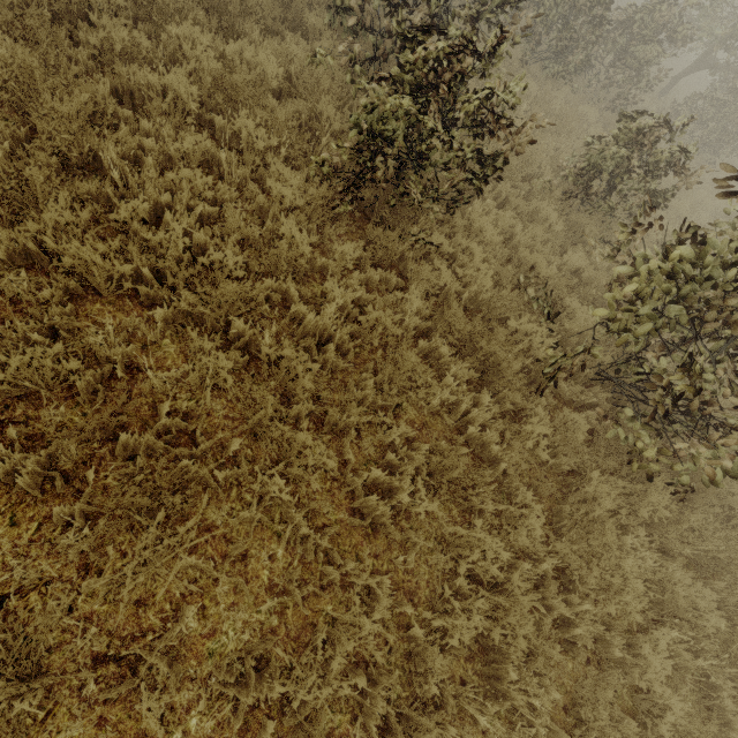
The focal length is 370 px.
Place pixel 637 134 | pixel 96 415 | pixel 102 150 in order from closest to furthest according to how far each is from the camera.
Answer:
pixel 96 415 → pixel 102 150 → pixel 637 134

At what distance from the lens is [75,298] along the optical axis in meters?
3.27

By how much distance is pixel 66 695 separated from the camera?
2.23 meters

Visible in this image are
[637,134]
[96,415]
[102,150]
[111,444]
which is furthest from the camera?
[637,134]

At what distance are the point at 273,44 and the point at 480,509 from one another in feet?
23.6

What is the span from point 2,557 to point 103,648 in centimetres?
87

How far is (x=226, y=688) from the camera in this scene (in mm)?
2352

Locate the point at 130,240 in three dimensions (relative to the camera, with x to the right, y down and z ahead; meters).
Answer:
(-2.36, -1.28, 3.66)

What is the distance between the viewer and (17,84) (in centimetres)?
352

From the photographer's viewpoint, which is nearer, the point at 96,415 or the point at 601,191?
the point at 96,415

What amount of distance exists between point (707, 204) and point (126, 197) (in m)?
15.7

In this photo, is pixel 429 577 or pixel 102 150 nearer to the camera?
pixel 429 577

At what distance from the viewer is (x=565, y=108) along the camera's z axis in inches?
419

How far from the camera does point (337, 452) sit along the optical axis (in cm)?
361

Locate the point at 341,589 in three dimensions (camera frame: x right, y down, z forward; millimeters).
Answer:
(-227, 1848, 3088)

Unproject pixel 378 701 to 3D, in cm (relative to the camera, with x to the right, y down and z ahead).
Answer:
(7, 234, 259)

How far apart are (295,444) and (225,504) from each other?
756 mm

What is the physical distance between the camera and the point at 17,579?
2.23m

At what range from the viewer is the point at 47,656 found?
227 centimetres

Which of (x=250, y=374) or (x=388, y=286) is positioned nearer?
(x=250, y=374)

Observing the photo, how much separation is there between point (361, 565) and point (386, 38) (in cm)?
778

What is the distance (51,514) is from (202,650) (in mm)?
1413

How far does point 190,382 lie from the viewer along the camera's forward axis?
10.3ft
